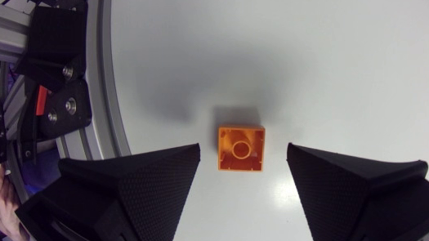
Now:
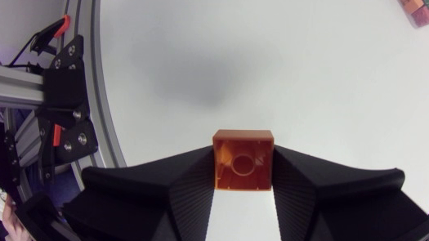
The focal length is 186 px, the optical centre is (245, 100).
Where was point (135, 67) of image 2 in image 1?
[155, 16]
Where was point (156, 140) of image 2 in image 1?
[175, 116]
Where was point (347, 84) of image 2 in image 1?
[405, 72]
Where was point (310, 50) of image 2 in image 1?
[374, 27]
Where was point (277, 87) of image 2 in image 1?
[342, 62]
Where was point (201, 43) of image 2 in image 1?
out of view
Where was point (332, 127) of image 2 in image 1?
[390, 117]
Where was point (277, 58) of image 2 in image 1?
[342, 28]
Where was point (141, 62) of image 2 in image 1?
[165, 11]
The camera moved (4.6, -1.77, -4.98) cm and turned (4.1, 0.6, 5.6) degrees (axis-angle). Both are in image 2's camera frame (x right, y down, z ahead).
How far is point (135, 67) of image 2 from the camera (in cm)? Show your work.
In image 1: (155, 16)
Lens distortion: too large to triangulate
Estimated depth ≈ 20.2 cm
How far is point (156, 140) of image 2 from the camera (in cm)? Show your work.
In image 1: (175, 116)
Lens distortion: too large to triangulate
Estimated depth ≈ 19.4 cm
